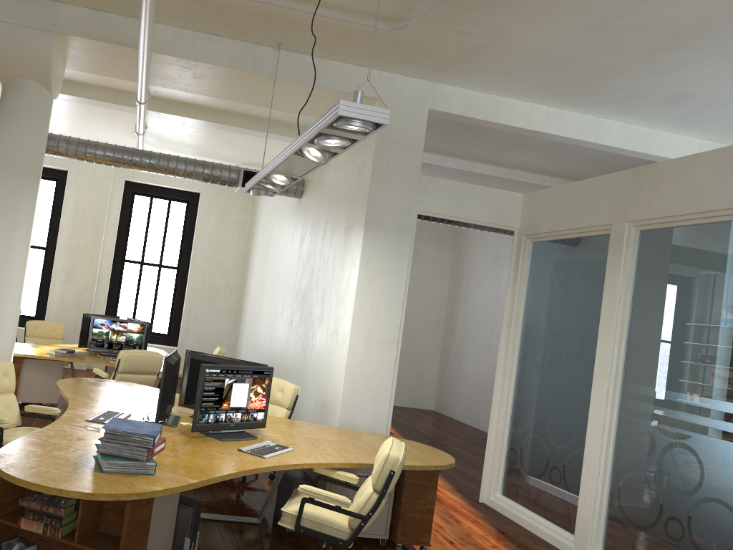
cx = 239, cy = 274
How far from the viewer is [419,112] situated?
6.84 m

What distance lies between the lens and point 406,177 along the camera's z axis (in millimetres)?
6799

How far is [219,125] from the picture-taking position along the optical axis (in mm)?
9281

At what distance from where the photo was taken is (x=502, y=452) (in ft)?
22.3

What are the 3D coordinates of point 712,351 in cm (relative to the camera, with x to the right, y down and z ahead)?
(342, 55, 459)

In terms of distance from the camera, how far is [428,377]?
46.5 ft

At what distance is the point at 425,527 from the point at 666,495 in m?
1.79

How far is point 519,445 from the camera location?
21.6 feet

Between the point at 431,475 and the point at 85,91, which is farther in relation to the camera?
the point at 85,91

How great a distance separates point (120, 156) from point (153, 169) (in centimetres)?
50

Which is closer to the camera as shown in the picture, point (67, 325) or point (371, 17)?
point (371, 17)

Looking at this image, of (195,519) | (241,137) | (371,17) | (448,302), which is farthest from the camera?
(448,302)

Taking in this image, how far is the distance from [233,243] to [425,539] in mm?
9034

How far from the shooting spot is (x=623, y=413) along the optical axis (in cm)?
530

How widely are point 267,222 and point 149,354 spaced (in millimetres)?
4737

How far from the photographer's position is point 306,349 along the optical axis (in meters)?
8.13

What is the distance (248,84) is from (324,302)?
2.69m

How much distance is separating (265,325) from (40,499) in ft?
24.1

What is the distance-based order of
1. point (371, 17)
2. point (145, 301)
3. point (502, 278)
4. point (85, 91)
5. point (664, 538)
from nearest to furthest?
point (664, 538)
point (371, 17)
point (85, 91)
point (502, 278)
point (145, 301)

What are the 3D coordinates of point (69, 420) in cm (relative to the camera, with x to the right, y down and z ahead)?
(-126, 108, 469)

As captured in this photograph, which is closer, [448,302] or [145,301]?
[448,302]

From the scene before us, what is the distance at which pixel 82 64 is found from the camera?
7016mm

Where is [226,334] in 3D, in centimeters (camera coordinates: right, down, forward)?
(-28, 125, 1342)
